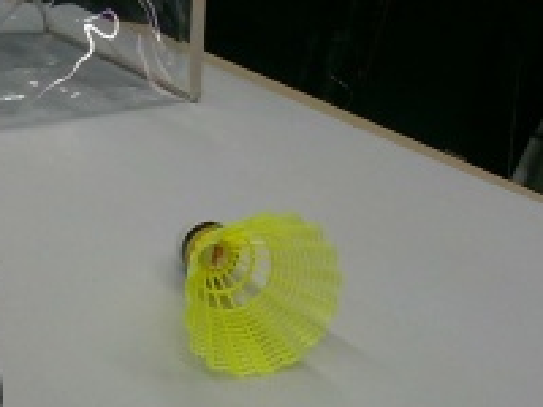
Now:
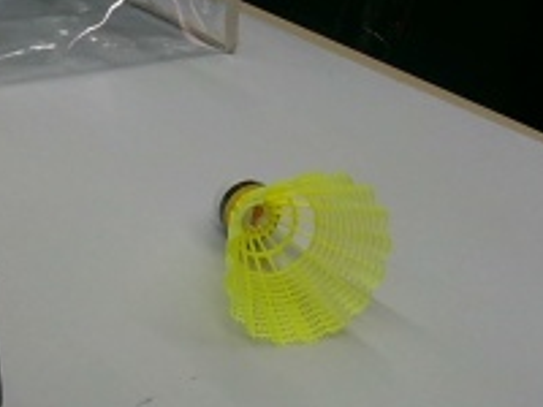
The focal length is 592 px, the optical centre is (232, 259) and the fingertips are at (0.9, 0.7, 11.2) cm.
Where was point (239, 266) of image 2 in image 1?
[199, 303]
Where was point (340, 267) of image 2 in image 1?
[296, 302]
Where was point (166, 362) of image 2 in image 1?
[129, 396]
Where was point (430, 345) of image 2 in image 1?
[384, 375]
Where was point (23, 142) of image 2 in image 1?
out of view
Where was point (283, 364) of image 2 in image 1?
[242, 396]
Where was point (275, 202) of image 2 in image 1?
[234, 242]
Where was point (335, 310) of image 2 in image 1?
[291, 343]
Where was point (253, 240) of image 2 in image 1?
[214, 278]
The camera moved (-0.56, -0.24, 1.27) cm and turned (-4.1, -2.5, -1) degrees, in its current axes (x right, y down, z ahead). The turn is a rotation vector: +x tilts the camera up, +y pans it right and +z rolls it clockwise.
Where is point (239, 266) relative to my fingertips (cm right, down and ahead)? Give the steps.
Same point in image 1: (199, 303)
Lens distortion: small
With the camera's turn undone = (199, 303) rotated by (4.1, 2.5, 1) degrees = (225, 260)
Disparity in x = 225 − 239 = -14 px
Pixels from centre = 225 − 232 = -7 px
Depth = (focal length × move right − pixels from centre × move ahead) ÷ disparity = (592 × (-0.56) − (-7) × 1.27) ÷ (-14) = (-331.52 − (-8.89)) ÷ (-14) = -322.63 ÷ (-14) = 23.0 cm
Right of the camera = (x − centre x) × depth ÷ focal length = (239 − 232) × 23.0 ÷ 592 = 0.3 cm
Down from the camera = (y − centre y) × depth ÷ focal length = (266 − 259) × 23.0 ÷ 592 = 0.3 cm
Offset = (right, down, depth) − fingertips = (0.3, 0.3, 23.0) − (0.9, 0.7, 11.2) = (-0.6, -0.4, 11.8) cm
Between the fingers? no
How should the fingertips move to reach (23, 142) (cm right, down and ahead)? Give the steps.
Same point in image 1: out of view, so can't triangulate
Estimated depth ≈ 29.9 cm
Right of the camera = (x − centre x) × depth ÷ focal length = (23 − 232) × 29.9 ÷ 592 = -10.6 cm
Down from the camera = (y − centre y) × depth ÷ focal length = (142 − 259) × 29.9 ÷ 592 = -5.9 cm
Offset = (right, down, depth) − fingertips = (-10.6, -5.9, 29.9) − (0.9, 0.7, 11.2) = (-11.5, -6.6, 18.7) cm
Between the fingers? no
